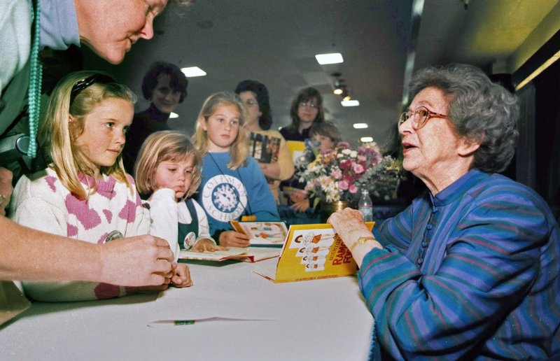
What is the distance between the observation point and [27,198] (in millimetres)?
1012

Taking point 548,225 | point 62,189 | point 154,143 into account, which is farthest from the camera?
point 154,143

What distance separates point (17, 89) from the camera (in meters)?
0.80

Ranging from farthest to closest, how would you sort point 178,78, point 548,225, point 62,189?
point 178,78 > point 62,189 > point 548,225

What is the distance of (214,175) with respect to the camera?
224 cm

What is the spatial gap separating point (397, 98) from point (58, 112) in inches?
101

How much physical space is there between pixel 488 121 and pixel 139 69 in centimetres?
164

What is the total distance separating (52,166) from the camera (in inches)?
42.6

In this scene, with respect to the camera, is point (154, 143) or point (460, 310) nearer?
point (460, 310)

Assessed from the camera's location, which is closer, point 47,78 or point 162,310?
point 162,310

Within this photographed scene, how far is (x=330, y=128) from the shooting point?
2.95m

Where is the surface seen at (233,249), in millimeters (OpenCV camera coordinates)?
(-220, 326, 1894)

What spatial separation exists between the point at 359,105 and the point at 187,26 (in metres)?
1.37

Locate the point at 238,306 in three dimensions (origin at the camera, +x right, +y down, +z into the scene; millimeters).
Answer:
(-100, 304, 962)

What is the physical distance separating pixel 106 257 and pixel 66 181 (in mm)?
462

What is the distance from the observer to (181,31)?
227cm

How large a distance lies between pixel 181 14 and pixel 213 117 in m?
0.60

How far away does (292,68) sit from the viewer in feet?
9.16

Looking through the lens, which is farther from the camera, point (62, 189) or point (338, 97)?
point (338, 97)

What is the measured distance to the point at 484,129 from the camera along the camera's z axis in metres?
1.14

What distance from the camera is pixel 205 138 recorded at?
7.52ft

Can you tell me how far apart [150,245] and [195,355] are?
9.5 inches

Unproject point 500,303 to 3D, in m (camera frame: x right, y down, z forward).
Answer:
(0.44, 0.25, 0.80)
